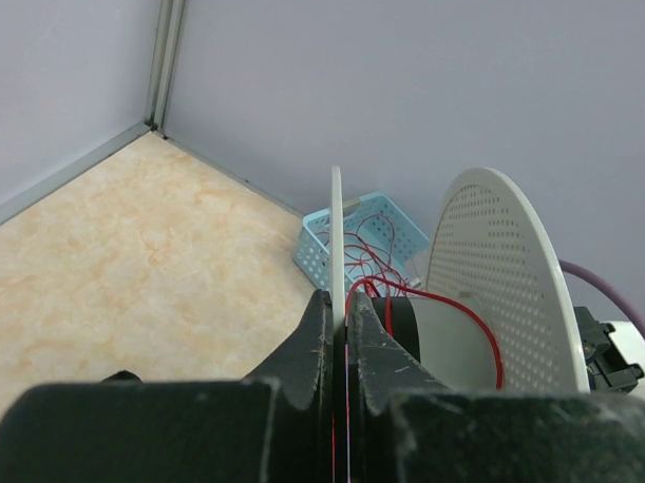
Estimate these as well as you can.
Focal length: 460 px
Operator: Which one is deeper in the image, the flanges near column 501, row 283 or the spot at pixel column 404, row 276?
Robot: The spot at pixel column 404, row 276.
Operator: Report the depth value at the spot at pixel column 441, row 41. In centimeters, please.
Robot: 65.2 cm.
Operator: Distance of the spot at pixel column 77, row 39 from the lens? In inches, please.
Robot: 24.2 in.
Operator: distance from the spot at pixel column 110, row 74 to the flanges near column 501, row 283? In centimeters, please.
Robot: 73.2 cm.
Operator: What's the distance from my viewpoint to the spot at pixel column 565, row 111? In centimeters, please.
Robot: 64.4 cm.
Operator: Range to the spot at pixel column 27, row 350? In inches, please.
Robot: 20.6 in.
